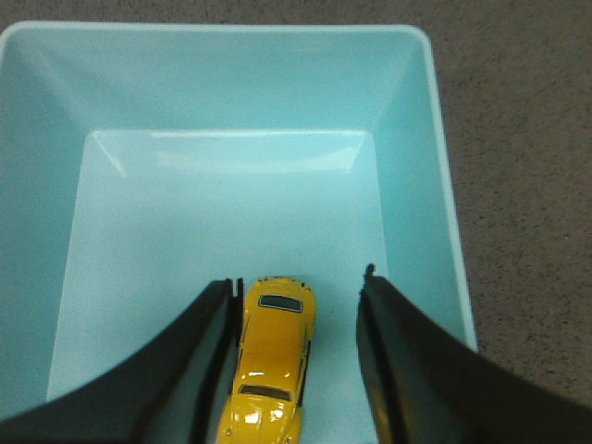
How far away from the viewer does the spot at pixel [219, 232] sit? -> 323 mm
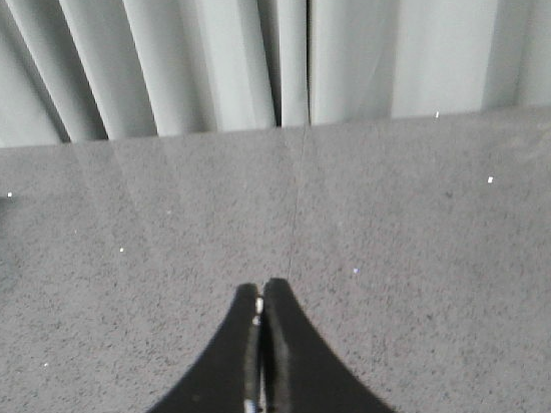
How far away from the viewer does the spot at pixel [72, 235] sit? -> 583 mm
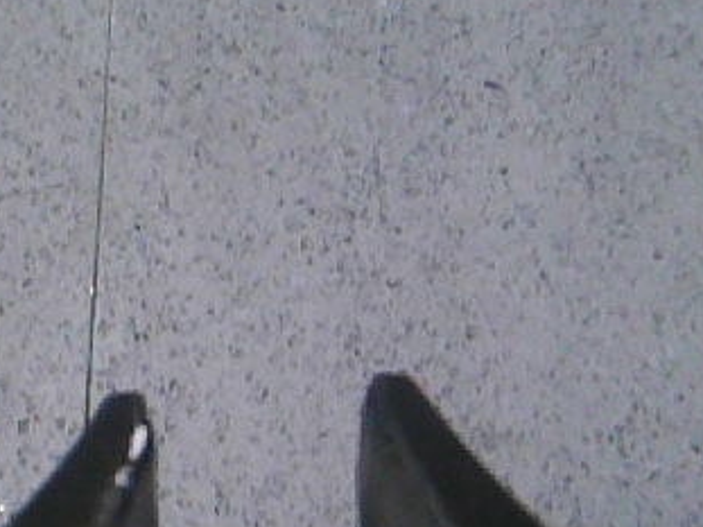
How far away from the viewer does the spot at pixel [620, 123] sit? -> 335 mm
